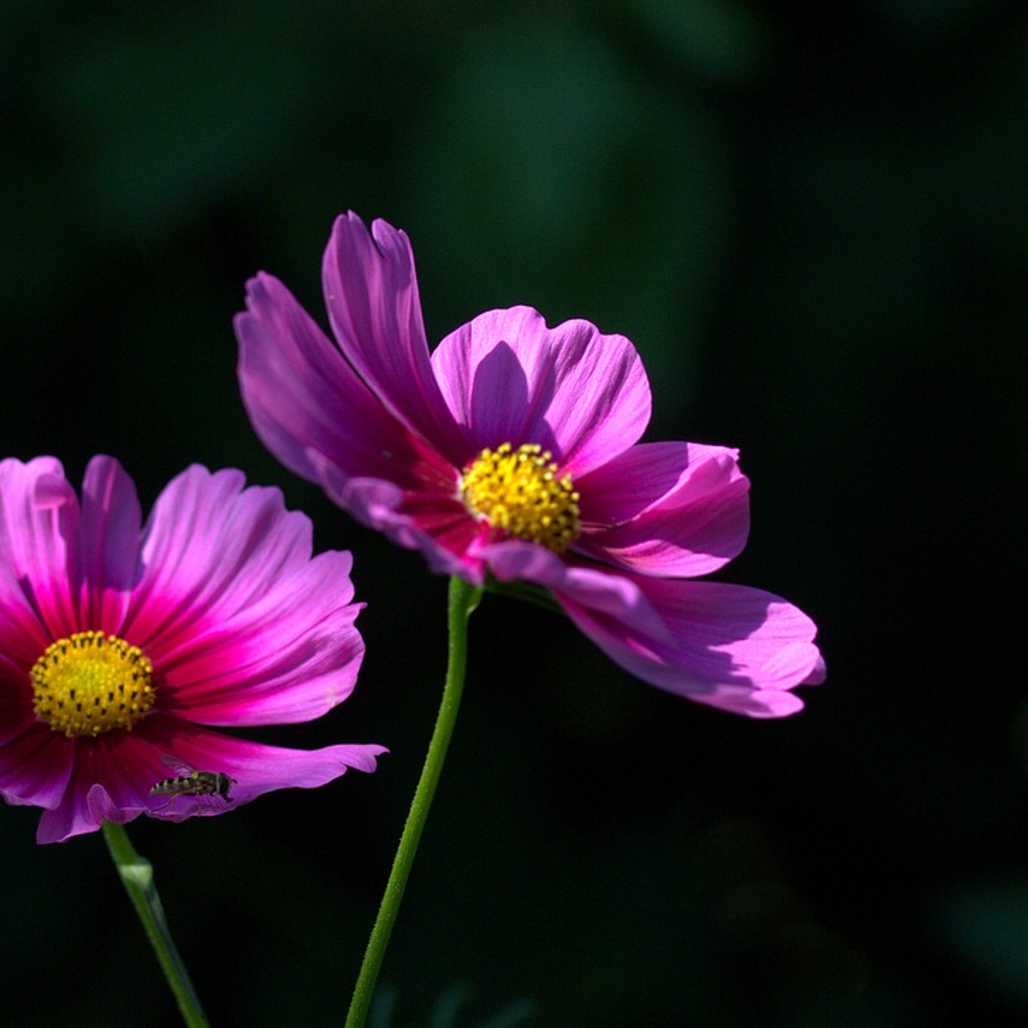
<question>Determine whether the yellow flower center @ (91, 684) is wider than 3 cm.</question>
<answer>nope</answer>
<question>What is the longest measurement of the pink petal @ (684, 632)? Tell me briefly.</question>
<answer>The longest visible dimension of the pink petal @ (684, 632) is 4.4 cm.</answer>
<question>Guess how far the pink petal @ (684, 632) is from the lens. Tell me briefly.</question>
<answer>From the lens, the pink petal @ (684, 632) is about 42.2 cm away.</answer>
<question>What depth would a depth sensor at the camera report for the yellow flower center @ (91, 684)? Tell me briefly.</question>
<answer>Along the camera's viewing axis, the yellow flower center @ (91, 684) is 42.6 cm out.</answer>
